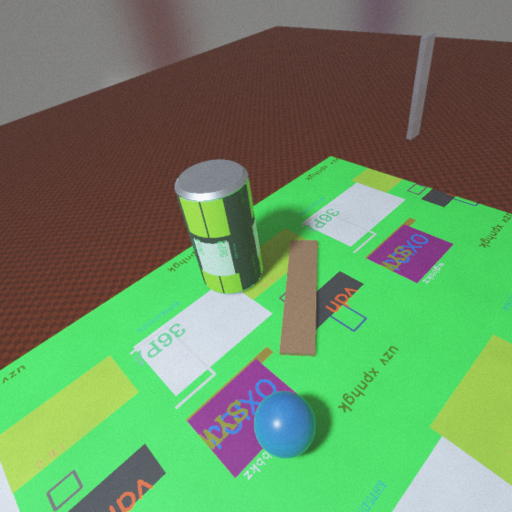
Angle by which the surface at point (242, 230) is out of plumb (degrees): 0 degrees
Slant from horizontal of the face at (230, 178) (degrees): 0 degrees
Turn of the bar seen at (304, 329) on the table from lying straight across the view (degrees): 82 degrees
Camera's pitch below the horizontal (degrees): 41 degrees
